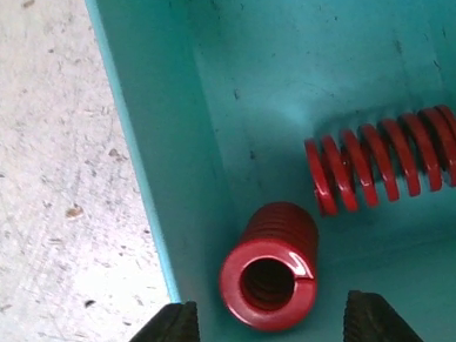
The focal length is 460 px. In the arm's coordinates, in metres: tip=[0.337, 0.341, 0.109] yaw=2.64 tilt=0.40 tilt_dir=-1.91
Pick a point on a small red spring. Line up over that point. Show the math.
Small red spring: at (413, 145)
Going straight down, the gripper lands at: (276, 262)
Offset right in the picture ≈ 0.047 m
Offset up in the picture ≈ 0.034 m
Picture right, in the arm's axes = (cos(yaw), sin(yaw)) = (cos(2.64), sin(2.64)) = (-0.877, 0.481)
Picture up, in the arm's axes = (-sin(yaw), cos(yaw)) = (-0.481, -0.877)
Move = offset right × picture right + offset up × picture up = 0.047 × (-0.877, 0.481) + 0.034 × (-0.481, -0.877) = (-0.058, -0.007) m
Target = tip + move = (0.337, 0.341) + (-0.058, -0.007) = (0.279, 0.334) m
Length of the move = √((-0.058)² + (-0.007)²) = 0.058 m
Lined up before the move (within 0.02 m)? 0.058 ≥ 0.02, so no
